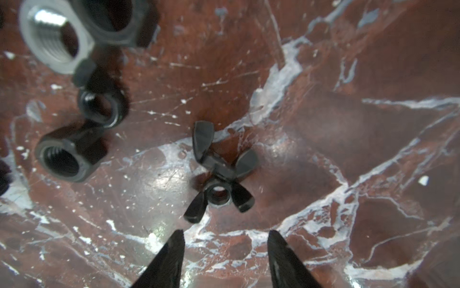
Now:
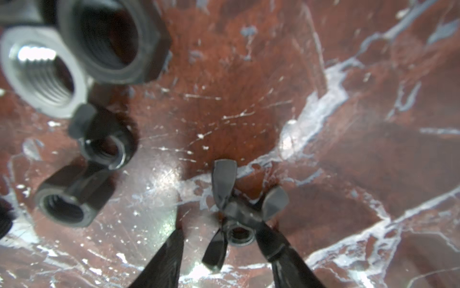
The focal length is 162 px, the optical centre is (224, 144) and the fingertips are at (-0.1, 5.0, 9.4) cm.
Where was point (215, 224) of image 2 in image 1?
[196, 188]
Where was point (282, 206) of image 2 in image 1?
[253, 165]
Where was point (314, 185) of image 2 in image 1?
[281, 149]
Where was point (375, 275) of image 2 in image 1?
[341, 242]
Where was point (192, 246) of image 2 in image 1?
[177, 211]
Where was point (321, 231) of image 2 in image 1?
[291, 195]
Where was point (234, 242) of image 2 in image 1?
[213, 203]
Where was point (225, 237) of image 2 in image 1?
[204, 196]
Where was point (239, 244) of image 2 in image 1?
[218, 205]
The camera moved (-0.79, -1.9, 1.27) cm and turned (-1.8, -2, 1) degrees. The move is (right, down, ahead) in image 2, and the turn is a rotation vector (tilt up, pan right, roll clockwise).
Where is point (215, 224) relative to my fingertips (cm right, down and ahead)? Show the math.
In image 1: (196, 188)
Lens distortion: small
Without the rotation = (196, 188) rotated by (1.8, 2, -1) degrees = (203, 183)
Shift in y = 183 - 224 = -41 px
Pixels from centre = 183 - 144 = 39 px
Depth = (focal length * move down - pixels from centre * move ahead) / shift = (162 * (-1.9) - 39 * 1.27) / (-41) = (-307.8 - 49.53) / (-41) = -357.33 / (-41) = 8.7 cm
Right of the camera ~ -0.5 cm
Down from the camera ~ 4.0 cm
Offset = (right, down, depth) - fingertips = (-0.5, 4.0, 8.7) - (-0.1, 5.0, 9.4) = (-0.4, -1.0, -0.7) cm
Is that point where the fingertips would close? maybe
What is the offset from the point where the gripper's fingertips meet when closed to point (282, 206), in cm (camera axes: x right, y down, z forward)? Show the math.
In image 1: (253, 165)
Lens distortion: small
Without the rotation = (253, 165) rotated by (1.8, 2, -1) degrees = (259, 159)
Shift in y = 159 - 206 = -47 px
Pixels from centre = 159 - 144 = 15 px
Depth = (focal length * move down - pixels from centre * move ahead) / shift = (162 * (-1.9) - 15 * 1.27) / (-47) = (-307.8 - 19.05) / (-47) = -326.85 / (-47) = 7.0 cm
Right of the camera ~ 2.5 cm
Down from the camera ~ 2.5 cm
Offset = (right, down, depth) - fingertips = (2.5, 2.5, 7.0) - (-0.1, 5.0, 9.4) = (2.6, -2.5, -2.4) cm
Is that point where the fingertips would close? no
